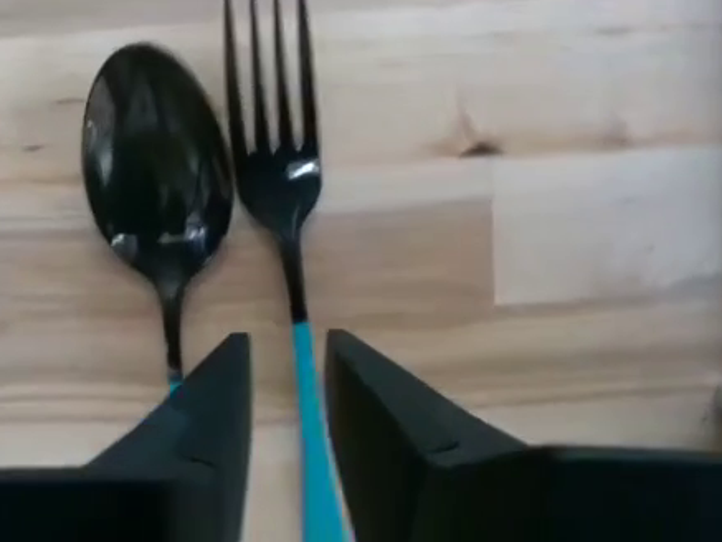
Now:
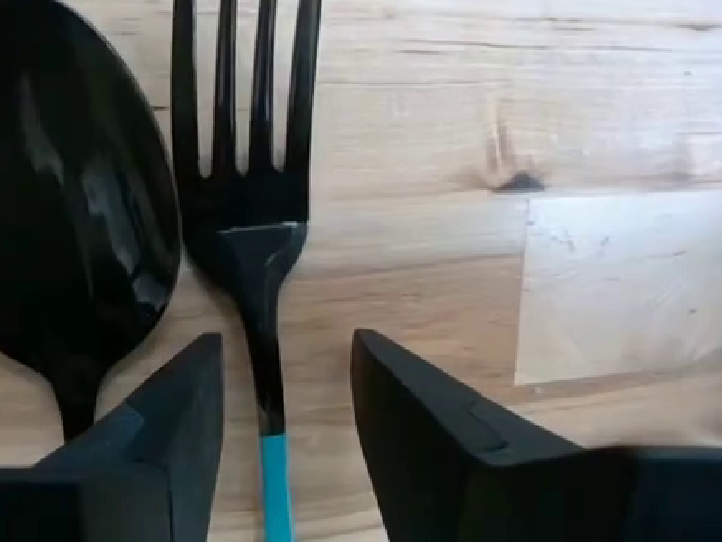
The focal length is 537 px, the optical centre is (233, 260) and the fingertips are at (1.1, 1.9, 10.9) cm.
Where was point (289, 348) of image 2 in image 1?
[310, 271]
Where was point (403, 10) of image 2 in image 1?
[383, 38]
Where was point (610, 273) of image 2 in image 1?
[568, 218]
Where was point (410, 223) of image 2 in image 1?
[398, 181]
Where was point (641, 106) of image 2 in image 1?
[574, 92]
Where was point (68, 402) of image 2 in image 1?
[166, 299]
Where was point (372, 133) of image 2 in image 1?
[366, 119]
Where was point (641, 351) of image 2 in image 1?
[606, 281]
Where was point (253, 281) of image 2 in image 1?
[284, 221]
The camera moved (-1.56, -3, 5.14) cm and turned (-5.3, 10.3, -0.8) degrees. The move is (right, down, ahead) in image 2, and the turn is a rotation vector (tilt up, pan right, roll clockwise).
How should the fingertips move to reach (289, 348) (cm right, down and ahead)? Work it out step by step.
Match in image 1: (310, 271)
Lens distortion: small
Without the rotation = (310, 271) rotated by (5.3, -10.3, 0.8) degrees = (213, 222)
Disparity in y = 222 - 348 = -126 px
Pixels from centre = 222 - 260 = -38 px
Depth = (focal length * move down - pixels from centre * move ahead) / disparity = (537 * (-3) - (-38) * 5.14) / (-126) = (-1611 - (-195.32)) / (-126) = -1415.68 / (-126) = 11.2 cm
Right of the camera = (x - centre x) * depth / focal length = (289 - 233) * 11.2 / 537 = 1.2 cm
Down from the camera = (y - centre y) * depth / focal length = (348 - 260) * 11.2 / 537 = 1.8 cm
Offset = (right, down, depth) - fingertips = (1.2, 1.8, 11.2) - (1.1, 1.9, 10.9) = (0.1, -0.1, 0.3) cm
Would closing now pinch that exact spot? yes
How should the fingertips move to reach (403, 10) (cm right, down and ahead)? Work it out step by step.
Match in image 1: (383, 38)
Lens distortion: small
Without the rotation = (383, 38) rotated by (5.3, -10.3, 0.8) degrees = (290, -12)
Disparity in x = 290 - 403 = -113 px
Pixels from centre = 290 - 233 = 57 px
Depth = (focal length * move right - pixels from centre * move ahead) / disparity = (537 * (-1.56) - 57 * 5.14) / (-113) = (-837.72 - 292.98) / (-113) = -1130.7 / (-113) = 10.0 cm
Right of the camera = (x - centre x) * depth / focal length = (403 - 233) * 10.0 / 537 = 3.2 cm
Down from the camera = (y - centre y) * depth / focal length = (10 - 260) * 10.0 / 537 = -4.7 cm
Offset = (right, down, depth) - fingertips = (3.2, -4.7, 10.0) - (1.1, 1.9, 10.9) = (2.1, -6.6, -0.9) cm
Would closing now pinch that exact spot? no
